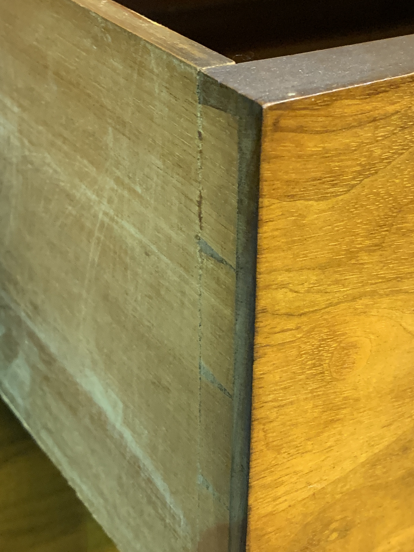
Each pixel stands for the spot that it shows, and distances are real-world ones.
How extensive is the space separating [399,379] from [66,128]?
0.14 m

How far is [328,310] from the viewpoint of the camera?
0.25m

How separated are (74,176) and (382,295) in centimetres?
12

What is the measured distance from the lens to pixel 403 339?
286 millimetres

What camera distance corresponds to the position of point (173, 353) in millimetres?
289

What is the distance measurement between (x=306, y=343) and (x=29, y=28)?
0.15m

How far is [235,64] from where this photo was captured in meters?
0.23

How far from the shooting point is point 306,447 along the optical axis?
277 millimetres

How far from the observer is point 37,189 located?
350 mm

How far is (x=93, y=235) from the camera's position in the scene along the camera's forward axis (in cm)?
32

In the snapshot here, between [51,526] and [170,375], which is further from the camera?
[51,526]

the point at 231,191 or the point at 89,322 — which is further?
the point at 89,322

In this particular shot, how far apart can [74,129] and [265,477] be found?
0.13m

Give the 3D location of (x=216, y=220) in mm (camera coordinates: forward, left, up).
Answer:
(240, -3, 15)

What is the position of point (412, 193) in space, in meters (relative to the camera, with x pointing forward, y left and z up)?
(0.25, -0.06, 0.02)

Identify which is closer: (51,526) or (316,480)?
(316,480)

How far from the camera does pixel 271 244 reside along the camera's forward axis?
0.75 ft

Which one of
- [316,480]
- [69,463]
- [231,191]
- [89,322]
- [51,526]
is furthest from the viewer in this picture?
[51,526]

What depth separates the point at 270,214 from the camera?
224 millimetres

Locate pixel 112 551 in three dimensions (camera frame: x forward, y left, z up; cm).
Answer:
(58, 6, -18)

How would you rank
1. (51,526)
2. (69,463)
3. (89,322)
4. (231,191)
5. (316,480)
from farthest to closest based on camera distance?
(51,526) > (69,463) > (89,322) > (316,480) > (231,191)

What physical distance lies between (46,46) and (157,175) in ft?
0.24

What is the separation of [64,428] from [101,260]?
122 mm
